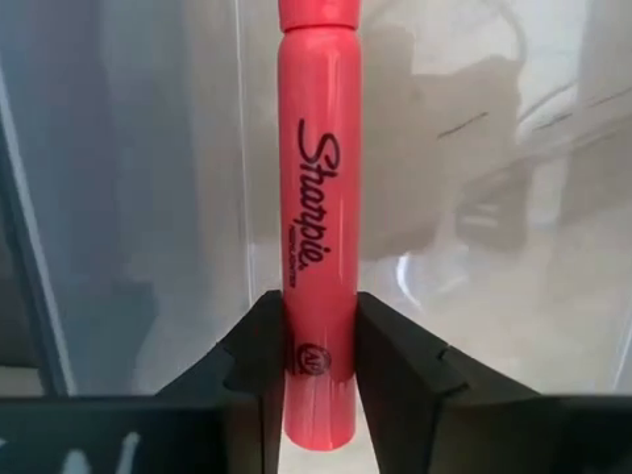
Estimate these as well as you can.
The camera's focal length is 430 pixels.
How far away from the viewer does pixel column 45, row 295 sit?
14.6 centimetres
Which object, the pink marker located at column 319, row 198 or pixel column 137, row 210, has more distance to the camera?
pixel column 137, row 210
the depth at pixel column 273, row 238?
13.4 centimetres
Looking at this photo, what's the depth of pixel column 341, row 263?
9.1 centimetres
